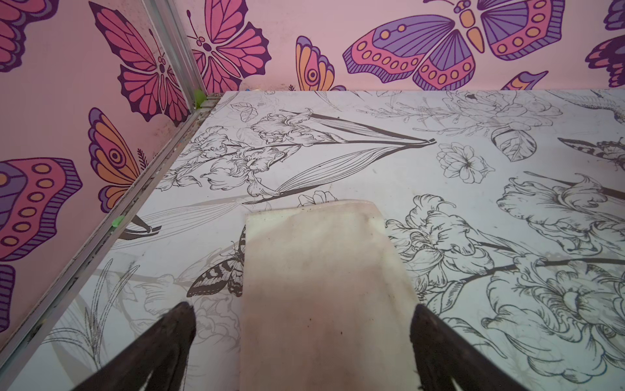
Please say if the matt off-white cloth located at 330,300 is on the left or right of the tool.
Right

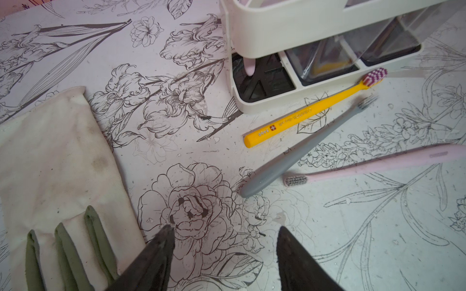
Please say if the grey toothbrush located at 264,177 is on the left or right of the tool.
Right

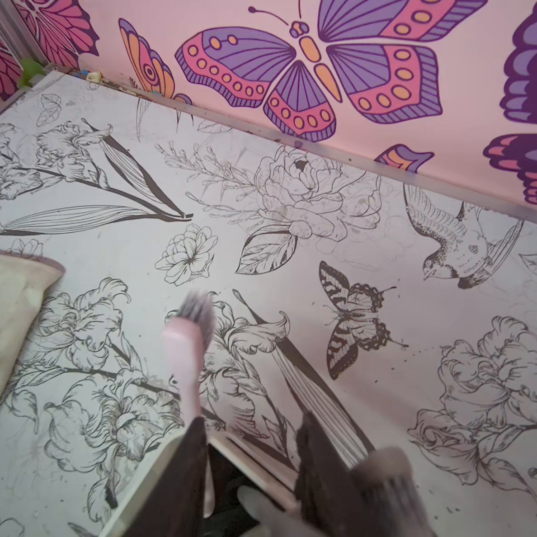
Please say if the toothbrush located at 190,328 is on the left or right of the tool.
Left

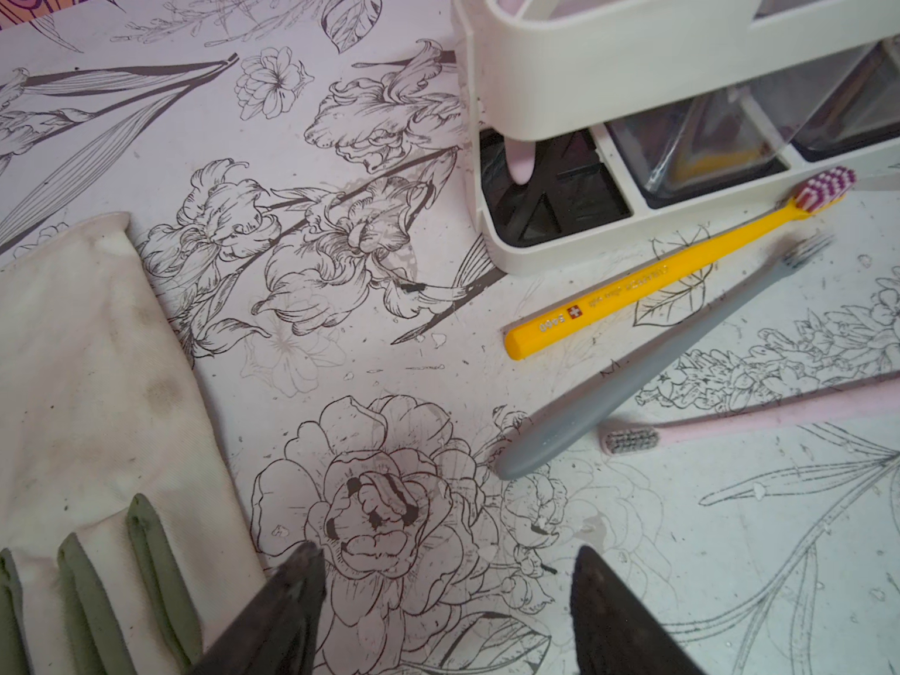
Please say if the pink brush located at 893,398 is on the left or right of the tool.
Right

